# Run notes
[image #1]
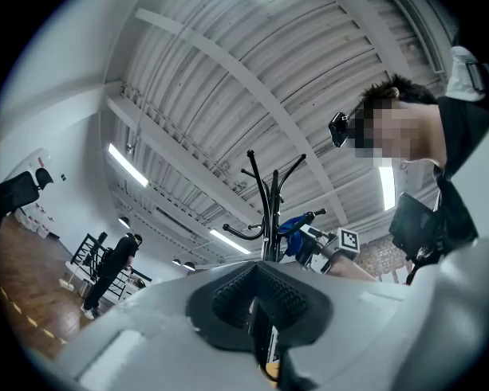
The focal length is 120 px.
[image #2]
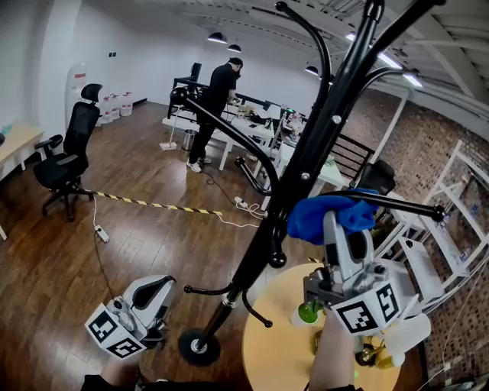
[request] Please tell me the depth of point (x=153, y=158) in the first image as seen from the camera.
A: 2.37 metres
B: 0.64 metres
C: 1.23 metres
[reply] A
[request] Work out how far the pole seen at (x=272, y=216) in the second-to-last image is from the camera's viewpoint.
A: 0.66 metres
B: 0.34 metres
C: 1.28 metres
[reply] B
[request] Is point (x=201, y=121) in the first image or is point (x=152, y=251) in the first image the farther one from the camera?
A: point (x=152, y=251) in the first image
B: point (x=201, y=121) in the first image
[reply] A
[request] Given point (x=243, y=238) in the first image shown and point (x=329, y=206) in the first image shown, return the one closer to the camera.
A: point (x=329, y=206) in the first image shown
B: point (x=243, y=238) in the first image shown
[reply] B
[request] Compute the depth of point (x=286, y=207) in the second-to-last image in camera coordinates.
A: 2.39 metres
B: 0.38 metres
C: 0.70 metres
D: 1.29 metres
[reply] A
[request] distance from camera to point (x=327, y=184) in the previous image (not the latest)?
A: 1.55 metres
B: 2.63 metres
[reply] A
